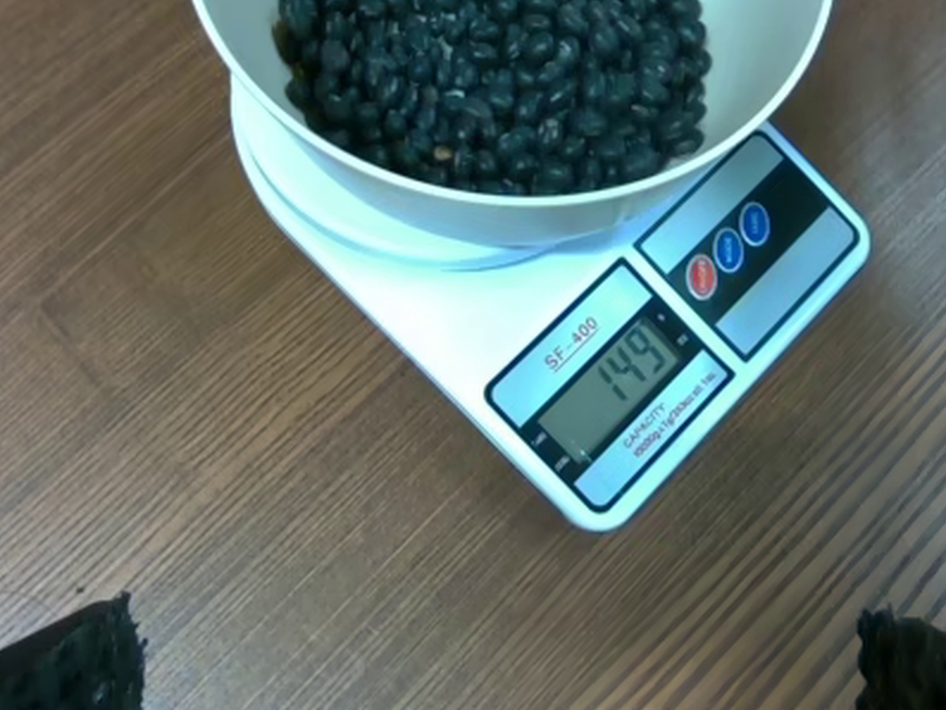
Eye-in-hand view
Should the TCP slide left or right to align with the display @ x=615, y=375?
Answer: right
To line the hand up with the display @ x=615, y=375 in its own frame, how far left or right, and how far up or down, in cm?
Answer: 3.2 to the right, then 4.0 down
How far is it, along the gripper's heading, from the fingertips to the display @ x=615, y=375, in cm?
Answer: 15.9
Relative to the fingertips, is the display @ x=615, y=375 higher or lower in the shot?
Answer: higher
